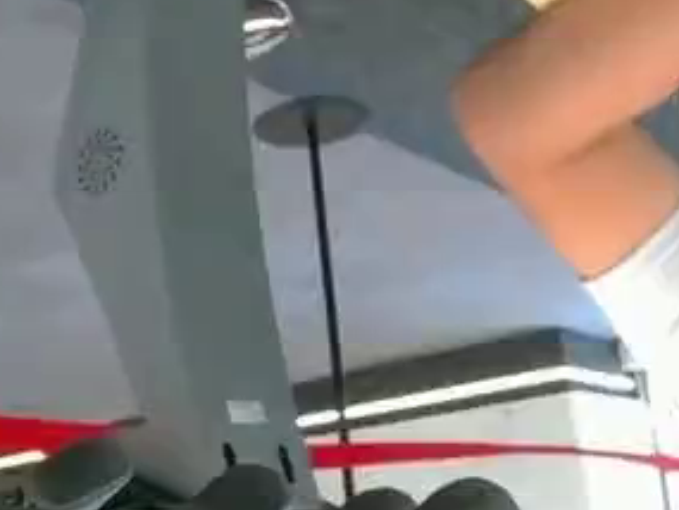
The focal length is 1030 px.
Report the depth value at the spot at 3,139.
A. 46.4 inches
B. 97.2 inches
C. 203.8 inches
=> B
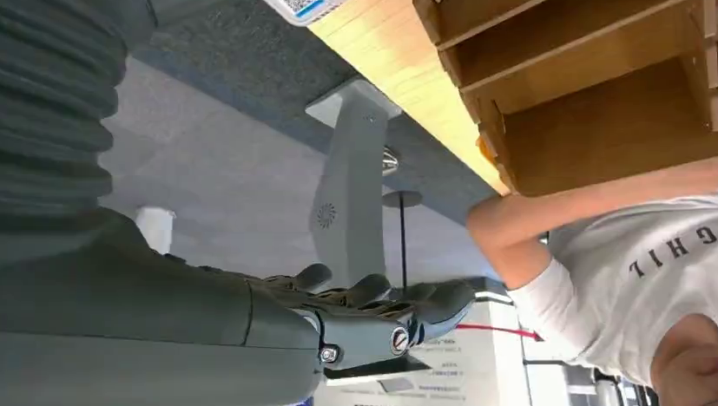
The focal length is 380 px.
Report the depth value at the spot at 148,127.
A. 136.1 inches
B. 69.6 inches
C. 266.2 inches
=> B
